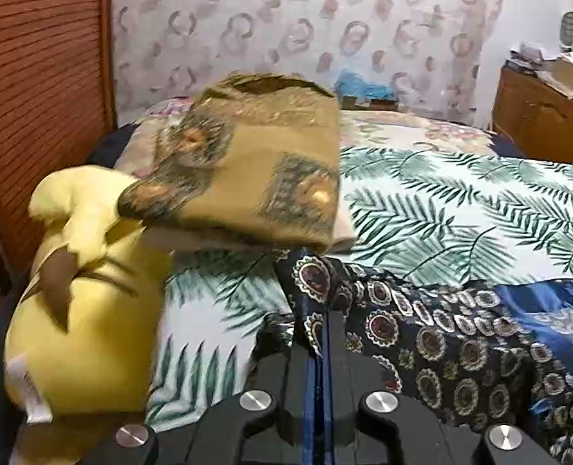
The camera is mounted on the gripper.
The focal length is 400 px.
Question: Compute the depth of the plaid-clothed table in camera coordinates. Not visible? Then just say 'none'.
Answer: none

Question: Say the depth of point (473,78).
Answer: about 80.2 inches

Question: Do you see a yellow plush toy anywhere?
Answer: yes

Question: From the camera, how far is point (571,177)?
Answer: about 20.9 inches

